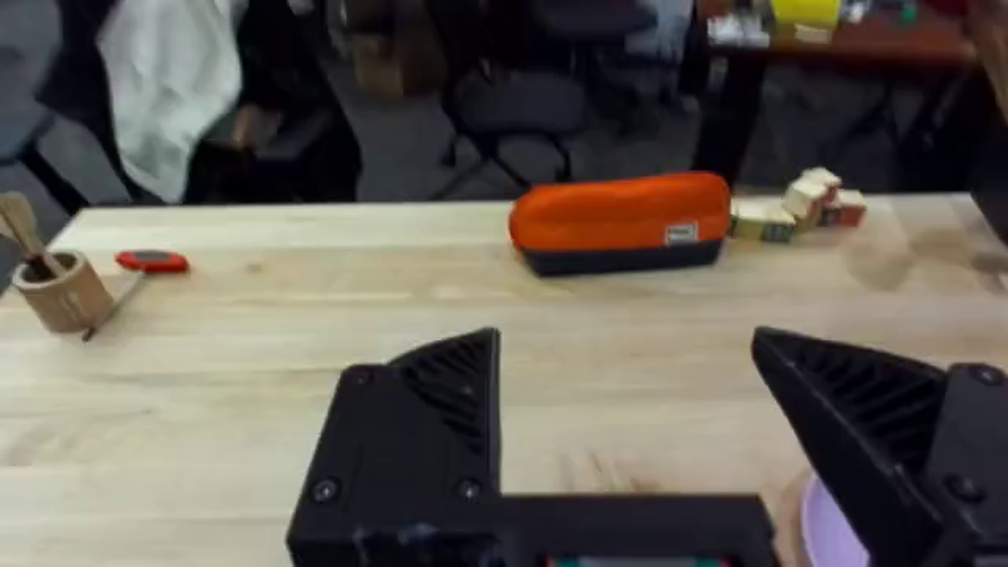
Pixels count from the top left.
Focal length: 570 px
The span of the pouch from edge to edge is 3.5 inches.
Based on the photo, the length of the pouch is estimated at 8.9 inches.
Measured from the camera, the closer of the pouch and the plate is the plate.
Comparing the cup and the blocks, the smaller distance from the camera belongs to the cup.
